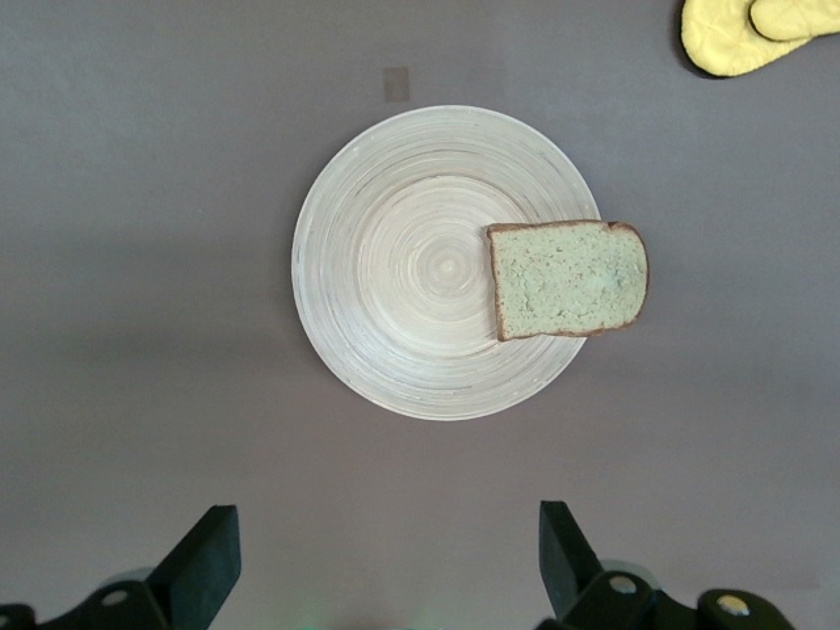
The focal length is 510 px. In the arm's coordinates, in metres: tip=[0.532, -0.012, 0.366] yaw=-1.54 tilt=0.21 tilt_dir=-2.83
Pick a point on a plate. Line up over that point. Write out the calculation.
Plate: at (391, 278)
Where the gripper would land: (391, 279)
Offset right in the image ≈ 0.000 m
Offset up in the image ≈ 0.000 m
Image right, in the arm's axes = (cos(yaw), sin(yaw)) = (cos(-1.54), sin(-1.54)) = (0.031, -1.000)
Image up, in the arm's axes = (-sin(yaw), cos(yaw)) = (1.000, 0.031)
Move = offset right × image right + offset up × image up = 0.000 × (0.031, -1.000) + 0.000 × (1.000, 0.031) = (0.000, 0.000) m
Goal = tip + move = (0.532, -0.012) + (0.000, 0.000) = (0.532, -0.012) m
Distance to move = √(0.000² + 0.000²) = 0.000 m
Lined up to begin with (within 0.02 m)? 0.000 < 0.02, so yes
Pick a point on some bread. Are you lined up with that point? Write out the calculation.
Bread: at (570, 278)
Where the gripper would land: (391, 279)
Offset right in the image ≈ 0.168 m
Offset up in the image ≈ 0.005 m
Image right, in the arm's axes = (cos(yaw), sin(yaw)) = (cos(-1.54), sin(-1.54)) = (0.031, -1.000)
Image up, in the arm's axes = (-sin(yaw), cos(yaw)) = (1.000, 0.031)
Move = offset right × image right + offset up × image up = 0.168 × (0.031, -1.000) + 0.005 × (1.000, 0.031) = (0.010, -0.168) m
Goal = tip + move = (0.532, -0.012) + (0.010, -0.168) = (0.542, -0.180) m
Distance to move = √(0.010² + (-0.168)²) = 0.168 m
Lined up (within 0.02 m)? 0.168 ≥ 0.02, so no
